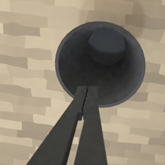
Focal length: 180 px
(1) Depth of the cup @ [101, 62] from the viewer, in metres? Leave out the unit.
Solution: 0.243
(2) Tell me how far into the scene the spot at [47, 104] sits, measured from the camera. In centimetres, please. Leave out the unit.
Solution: 28.9
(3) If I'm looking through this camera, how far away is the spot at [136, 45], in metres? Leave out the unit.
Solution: 0.145
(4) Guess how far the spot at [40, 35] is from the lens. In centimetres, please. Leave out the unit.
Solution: 24.9
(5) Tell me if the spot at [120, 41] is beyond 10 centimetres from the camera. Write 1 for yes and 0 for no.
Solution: 1
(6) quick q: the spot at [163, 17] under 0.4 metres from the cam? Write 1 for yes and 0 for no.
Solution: 1
